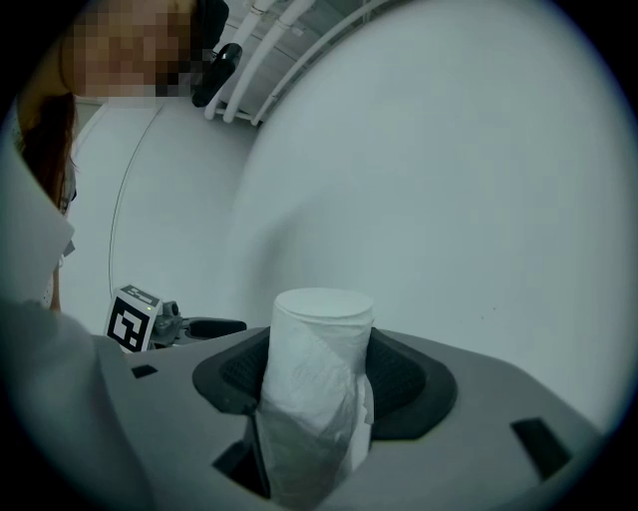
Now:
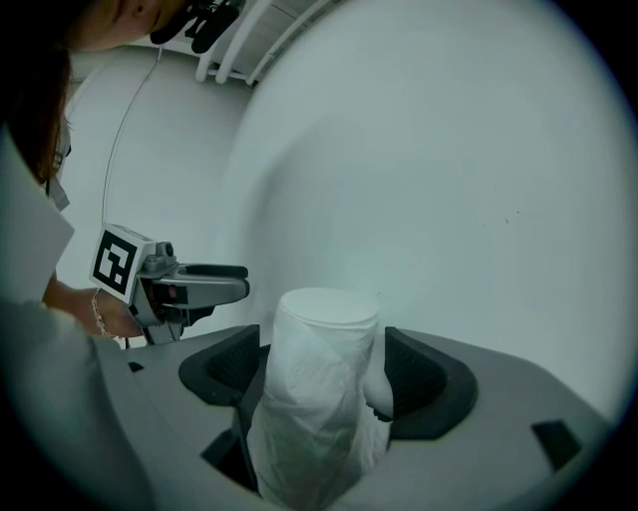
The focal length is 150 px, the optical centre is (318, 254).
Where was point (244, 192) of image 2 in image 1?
[252, 240]
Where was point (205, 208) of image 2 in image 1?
[213, 245]
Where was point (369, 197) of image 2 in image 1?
[374, 282]
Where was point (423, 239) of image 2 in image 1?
[422, 330]
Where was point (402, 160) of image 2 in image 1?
[405, 249]
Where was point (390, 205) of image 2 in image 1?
[393, 294]
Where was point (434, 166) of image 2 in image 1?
[436, 259]
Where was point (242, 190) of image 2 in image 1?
[250, 238]
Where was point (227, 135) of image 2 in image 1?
[235, 174]
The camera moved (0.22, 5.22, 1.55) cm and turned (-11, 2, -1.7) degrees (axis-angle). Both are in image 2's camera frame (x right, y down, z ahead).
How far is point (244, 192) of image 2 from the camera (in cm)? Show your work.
Same point in image 1: (252, 240)
Lens distortion: too large to triangulate
Depth ≈ 38.9 cm
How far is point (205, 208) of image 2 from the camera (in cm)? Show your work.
Same point in image 1: (213, 245)
Lens distortion: too large to triangulate
Depth ≈ 83.4 cm
